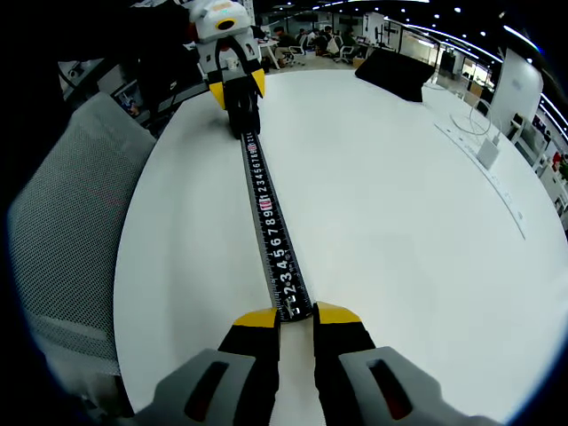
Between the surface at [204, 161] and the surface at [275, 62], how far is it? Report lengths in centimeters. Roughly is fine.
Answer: 449 centimeters
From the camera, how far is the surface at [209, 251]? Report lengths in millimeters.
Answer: 159 millimeters
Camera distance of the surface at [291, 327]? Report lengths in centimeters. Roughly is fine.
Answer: 12 centimeters
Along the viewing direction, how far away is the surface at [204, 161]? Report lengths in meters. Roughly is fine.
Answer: 0.24 meters
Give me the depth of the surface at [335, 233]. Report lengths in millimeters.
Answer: 160 millimeters
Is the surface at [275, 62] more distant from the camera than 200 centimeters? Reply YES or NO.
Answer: YES
